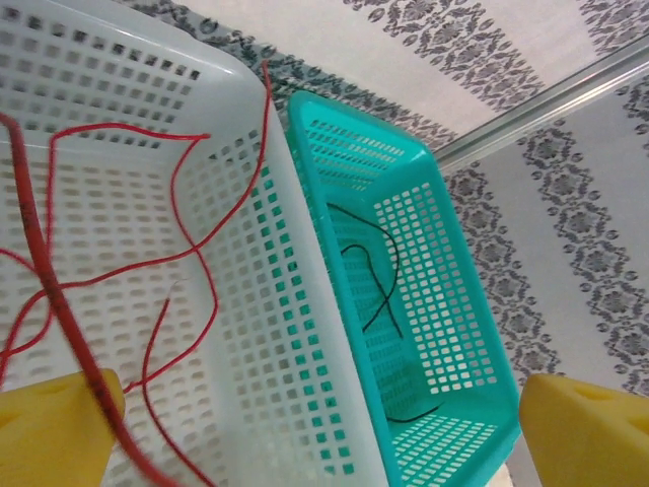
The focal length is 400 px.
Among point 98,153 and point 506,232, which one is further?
point 506,232

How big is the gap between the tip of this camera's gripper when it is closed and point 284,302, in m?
0.191

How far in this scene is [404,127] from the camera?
559 millimetres

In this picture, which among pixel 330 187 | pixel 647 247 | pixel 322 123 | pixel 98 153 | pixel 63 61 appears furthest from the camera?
pixel 647 247

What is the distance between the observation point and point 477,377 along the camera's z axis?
0.458 meters

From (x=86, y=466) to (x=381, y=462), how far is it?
0.210 m

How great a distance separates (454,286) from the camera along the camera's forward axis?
479 millimetres

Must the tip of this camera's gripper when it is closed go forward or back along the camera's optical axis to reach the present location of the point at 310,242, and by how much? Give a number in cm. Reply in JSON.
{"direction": "forward", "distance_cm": 18.2}

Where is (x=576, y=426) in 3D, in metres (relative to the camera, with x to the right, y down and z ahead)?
(0.049, 0.034, 0.075)

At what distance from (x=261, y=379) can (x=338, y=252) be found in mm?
108

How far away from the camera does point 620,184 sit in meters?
0.539

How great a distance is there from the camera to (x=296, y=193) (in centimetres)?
28.4

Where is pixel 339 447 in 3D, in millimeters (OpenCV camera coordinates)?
(14, 130, 256)

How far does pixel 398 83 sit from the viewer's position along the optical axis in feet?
1.475

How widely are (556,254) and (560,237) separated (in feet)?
0.082

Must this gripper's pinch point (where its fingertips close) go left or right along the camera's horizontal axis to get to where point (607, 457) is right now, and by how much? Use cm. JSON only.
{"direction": "right", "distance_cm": 4.9}

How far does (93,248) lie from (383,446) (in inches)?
9.20

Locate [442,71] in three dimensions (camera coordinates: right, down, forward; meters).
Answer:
(0.142, -0.199, 0.451)

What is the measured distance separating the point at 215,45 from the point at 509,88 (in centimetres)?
40.8

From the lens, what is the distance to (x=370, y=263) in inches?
19.75

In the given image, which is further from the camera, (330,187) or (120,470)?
(330,187)

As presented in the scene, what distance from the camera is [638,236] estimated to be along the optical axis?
0.530 meters

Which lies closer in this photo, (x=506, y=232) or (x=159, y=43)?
(x=159, y=43)

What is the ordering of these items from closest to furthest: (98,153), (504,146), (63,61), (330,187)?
(63,61) → (98,153) → (330,187) → (504,146)

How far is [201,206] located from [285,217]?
3.09 inches

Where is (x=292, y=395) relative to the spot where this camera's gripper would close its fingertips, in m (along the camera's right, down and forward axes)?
(-0.018, 0.068, 0.180)

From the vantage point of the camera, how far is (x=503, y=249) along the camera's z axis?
0.643 meters
